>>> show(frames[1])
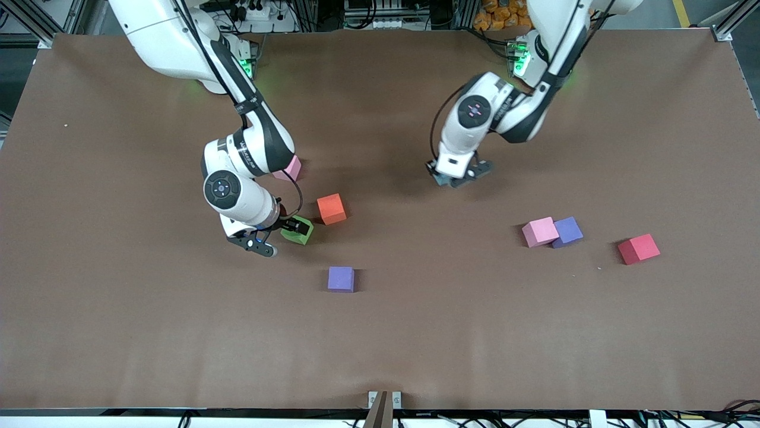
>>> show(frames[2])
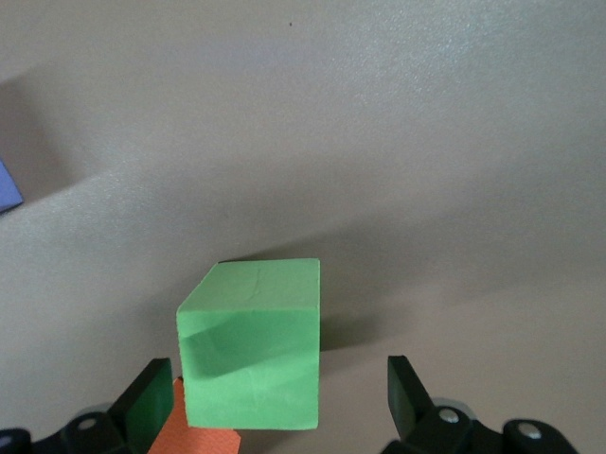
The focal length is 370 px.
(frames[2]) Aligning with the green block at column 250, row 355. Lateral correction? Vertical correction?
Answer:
Pointing the fingers straight at the green block at column 250, row 355 calls for a shift of 0.4 in left and 0.5 in up.
